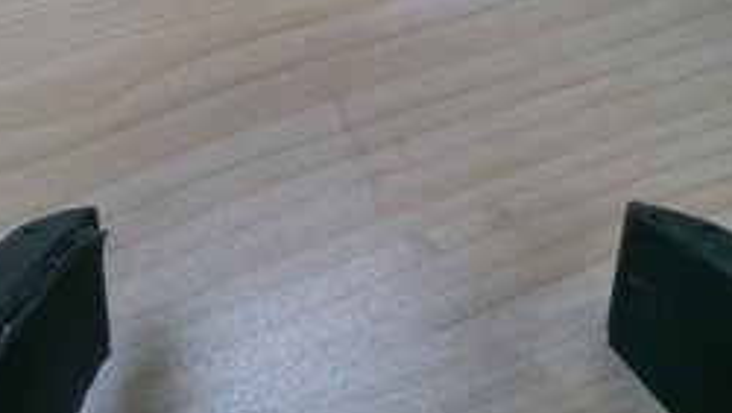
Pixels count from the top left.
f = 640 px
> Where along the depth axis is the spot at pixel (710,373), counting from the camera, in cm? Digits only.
7.5
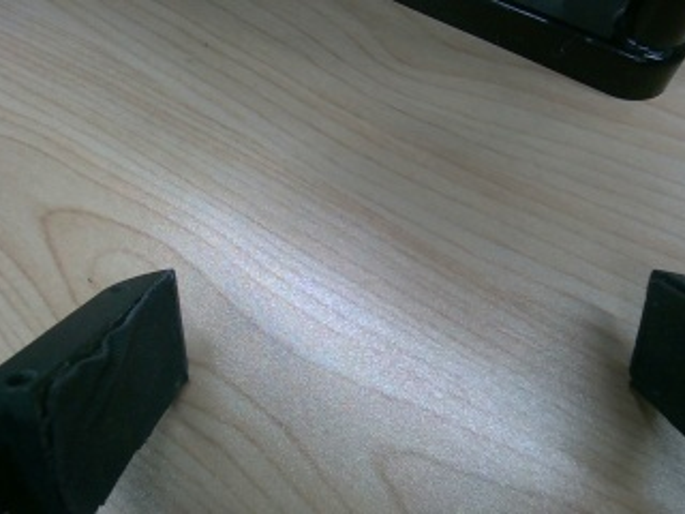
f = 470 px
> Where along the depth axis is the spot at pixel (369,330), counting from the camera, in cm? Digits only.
9.9
